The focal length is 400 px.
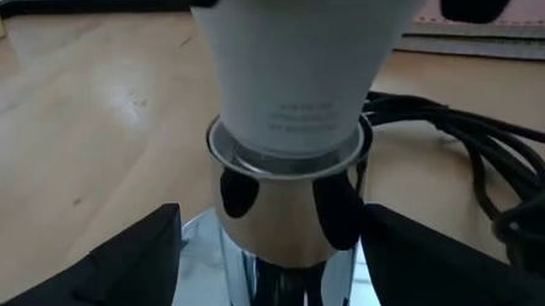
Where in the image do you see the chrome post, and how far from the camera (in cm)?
(286,232), 8.5 cm

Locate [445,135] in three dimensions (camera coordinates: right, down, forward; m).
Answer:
(0.100, -0.010, 0.243)

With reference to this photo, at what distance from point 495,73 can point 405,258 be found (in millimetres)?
276

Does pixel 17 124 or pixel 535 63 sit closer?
pixel 17 124

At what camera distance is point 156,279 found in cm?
8.2

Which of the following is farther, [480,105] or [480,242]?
[480,105]

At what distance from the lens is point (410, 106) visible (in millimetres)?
233

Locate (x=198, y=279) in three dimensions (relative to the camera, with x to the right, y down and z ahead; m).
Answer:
(-0.029, 0.049, 0.153)

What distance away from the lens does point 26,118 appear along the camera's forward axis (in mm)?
266

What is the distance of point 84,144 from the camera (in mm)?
236

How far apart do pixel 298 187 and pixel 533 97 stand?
0.262m

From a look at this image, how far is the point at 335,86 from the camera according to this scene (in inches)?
2.70

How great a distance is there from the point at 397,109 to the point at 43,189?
0.654ft

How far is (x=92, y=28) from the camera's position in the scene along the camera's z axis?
0.435m

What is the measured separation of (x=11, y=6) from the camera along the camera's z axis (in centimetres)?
48.7

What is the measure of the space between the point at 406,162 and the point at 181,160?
123 mm

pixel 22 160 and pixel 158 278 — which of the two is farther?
pixel 22 160

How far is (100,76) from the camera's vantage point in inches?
12.65
